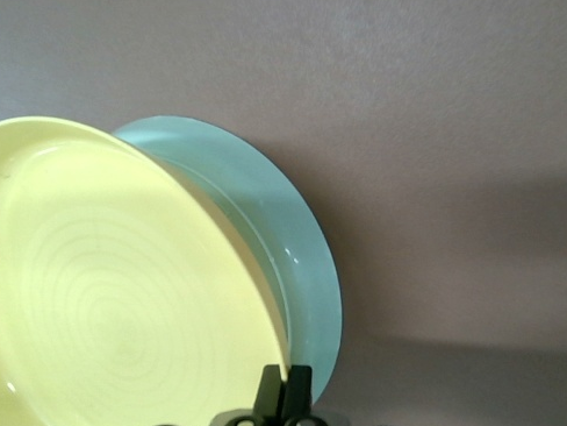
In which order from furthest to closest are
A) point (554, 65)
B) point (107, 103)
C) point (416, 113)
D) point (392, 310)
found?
1. point (107, 103)
2. point (392, 310)
3. point (416, 113)
4. point (554, 65)

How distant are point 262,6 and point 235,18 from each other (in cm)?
1.4

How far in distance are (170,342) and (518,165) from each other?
153 millimetres

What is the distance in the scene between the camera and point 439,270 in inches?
7.22

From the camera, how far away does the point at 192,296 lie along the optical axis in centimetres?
17.4

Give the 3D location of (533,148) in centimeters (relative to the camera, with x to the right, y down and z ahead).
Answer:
(9.2, -2.4, 15.9)

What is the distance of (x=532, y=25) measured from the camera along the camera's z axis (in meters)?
0.153

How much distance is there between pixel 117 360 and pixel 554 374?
18.4 centimetres

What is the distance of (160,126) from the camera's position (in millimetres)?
232

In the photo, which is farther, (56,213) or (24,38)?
(24,38)

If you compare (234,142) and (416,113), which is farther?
(234,142)

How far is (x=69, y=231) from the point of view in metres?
0.191

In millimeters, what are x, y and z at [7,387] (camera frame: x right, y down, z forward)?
(-131, 83, 221)

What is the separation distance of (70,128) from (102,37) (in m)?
0.103

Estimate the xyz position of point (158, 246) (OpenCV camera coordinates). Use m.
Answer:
(-0.047, 0.013, 0.173)

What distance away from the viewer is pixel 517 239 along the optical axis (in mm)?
167

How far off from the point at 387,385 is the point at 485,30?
0.512ft

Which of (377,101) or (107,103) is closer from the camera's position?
(377,101)

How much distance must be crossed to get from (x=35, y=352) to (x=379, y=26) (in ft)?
0.694

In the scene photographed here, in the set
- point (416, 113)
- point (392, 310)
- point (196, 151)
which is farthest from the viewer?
point (196, 151)

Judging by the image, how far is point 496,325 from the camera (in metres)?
0.176

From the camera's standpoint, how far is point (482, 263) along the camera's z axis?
17.5 centimetres

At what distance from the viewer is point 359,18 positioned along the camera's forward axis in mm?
180
